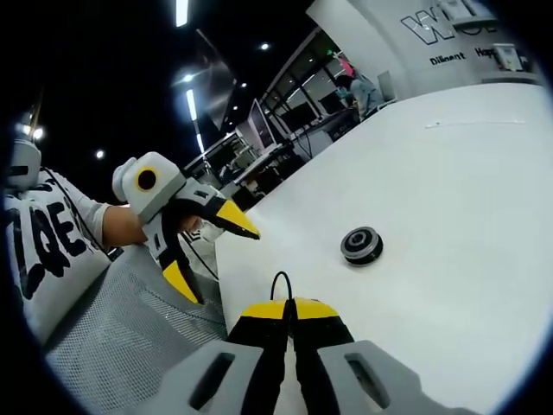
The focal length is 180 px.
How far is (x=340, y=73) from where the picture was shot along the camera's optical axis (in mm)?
2510

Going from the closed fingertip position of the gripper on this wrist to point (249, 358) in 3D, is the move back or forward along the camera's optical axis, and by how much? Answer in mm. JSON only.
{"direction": "back", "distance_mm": 79}

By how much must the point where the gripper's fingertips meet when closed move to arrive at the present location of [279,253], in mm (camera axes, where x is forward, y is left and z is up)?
(161, 13, -4)

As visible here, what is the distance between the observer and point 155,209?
0.586ft

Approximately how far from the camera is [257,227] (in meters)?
0.446

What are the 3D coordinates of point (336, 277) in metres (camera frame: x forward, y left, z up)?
(0.177, -0.053, -0.068)

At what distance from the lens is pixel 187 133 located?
355.8cm

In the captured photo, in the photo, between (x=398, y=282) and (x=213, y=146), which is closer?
(x=398, y=282)

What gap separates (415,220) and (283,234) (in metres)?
0.223

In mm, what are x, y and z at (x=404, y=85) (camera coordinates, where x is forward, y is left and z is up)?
(1294, -1292, 1377)

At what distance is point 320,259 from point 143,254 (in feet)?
1.002

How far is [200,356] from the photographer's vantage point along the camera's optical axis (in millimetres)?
44

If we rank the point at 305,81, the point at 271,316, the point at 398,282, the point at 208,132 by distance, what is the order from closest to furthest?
1. the point at 271,316
2. the point at 398,282
3. the point at 305,81
4. the point at 208,132

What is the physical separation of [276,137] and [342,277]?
0.714m

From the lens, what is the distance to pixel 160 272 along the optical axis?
0.810ft

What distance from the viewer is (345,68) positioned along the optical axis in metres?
1.749

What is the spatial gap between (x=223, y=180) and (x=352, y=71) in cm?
309.1

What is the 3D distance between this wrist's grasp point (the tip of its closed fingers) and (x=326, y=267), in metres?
0.085

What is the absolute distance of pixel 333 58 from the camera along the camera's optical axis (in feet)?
7.684

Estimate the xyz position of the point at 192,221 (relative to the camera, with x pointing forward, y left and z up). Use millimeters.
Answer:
(227, 127, -13)

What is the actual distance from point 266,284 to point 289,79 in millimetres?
4505

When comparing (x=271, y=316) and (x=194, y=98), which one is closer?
(x=271, y=316)

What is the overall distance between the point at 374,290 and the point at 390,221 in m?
0.090

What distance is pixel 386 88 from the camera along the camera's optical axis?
4.972 ft

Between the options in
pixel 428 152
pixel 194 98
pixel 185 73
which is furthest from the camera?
pixel 194 98

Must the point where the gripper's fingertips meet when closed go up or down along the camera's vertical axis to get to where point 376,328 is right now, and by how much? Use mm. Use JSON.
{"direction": "down", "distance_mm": 26}

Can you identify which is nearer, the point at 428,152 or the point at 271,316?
the point at 271,316
